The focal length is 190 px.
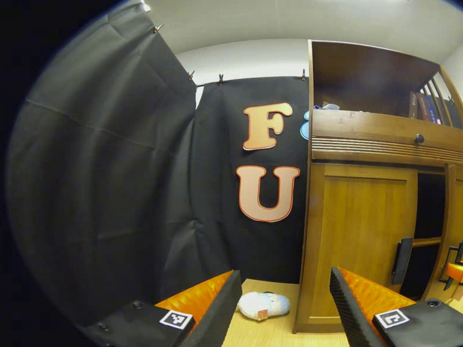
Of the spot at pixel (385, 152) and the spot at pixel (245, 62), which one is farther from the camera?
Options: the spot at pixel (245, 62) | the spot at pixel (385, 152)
the spot at pixel (245, 62)
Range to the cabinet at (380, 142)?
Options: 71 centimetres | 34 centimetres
34 centimetres
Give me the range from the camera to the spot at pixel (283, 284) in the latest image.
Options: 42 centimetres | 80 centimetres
80 centimetres
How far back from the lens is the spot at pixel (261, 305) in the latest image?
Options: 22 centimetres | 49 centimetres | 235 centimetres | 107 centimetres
49 centimetres
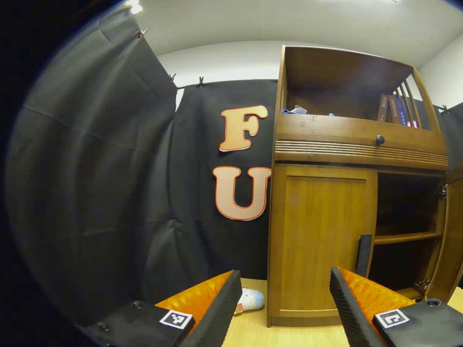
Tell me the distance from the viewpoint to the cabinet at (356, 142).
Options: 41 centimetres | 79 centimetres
41 centimetres
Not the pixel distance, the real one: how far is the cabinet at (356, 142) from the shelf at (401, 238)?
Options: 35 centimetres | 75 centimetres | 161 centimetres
35 centimetres
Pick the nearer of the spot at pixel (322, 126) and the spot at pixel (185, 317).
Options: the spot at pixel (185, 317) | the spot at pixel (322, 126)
the spot at pixel (185, 317)
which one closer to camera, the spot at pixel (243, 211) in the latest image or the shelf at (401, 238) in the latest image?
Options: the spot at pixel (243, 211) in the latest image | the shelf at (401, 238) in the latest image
the shelf at (401, 238) in the latest image
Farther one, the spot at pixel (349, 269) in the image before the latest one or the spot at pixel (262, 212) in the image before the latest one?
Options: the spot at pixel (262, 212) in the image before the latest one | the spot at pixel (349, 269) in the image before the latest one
the spot at pixel (262, 212) in the image before the latest one
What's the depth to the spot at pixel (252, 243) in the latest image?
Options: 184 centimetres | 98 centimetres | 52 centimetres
98 centimetres
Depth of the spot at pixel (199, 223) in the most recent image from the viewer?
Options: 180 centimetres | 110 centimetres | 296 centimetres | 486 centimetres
110 centimetres
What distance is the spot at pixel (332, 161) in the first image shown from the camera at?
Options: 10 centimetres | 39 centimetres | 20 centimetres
39 centimetres
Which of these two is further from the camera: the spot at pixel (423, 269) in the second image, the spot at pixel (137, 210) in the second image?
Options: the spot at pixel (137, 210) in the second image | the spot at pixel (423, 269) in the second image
the spot at pixel (137, 210) in the second image
